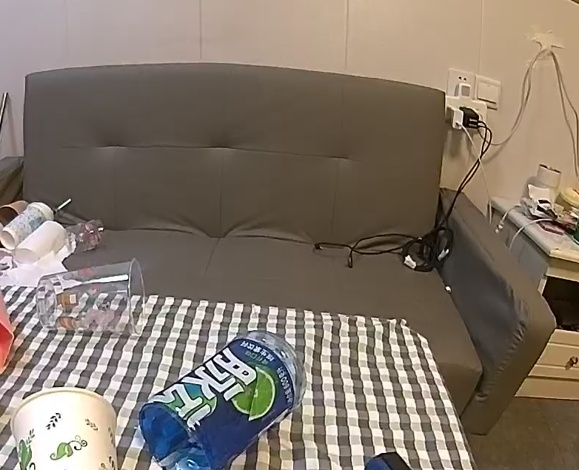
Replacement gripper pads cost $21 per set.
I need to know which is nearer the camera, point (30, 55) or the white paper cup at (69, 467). white paper cup at (69, 467)
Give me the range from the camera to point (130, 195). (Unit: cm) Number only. 116.7
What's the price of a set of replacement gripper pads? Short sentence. A set costs $21.
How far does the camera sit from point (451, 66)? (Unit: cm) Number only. 118.8
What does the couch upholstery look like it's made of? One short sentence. It looks like leather or faux leather.
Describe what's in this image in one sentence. A checkered tablecloth with a blue-labelled bottle and several cups on it sits in front of a grey sofa, with tangled black cables on the seat and a cluttered side cabinet at the right.
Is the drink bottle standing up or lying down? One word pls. Lying
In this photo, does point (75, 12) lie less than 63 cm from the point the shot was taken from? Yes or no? No
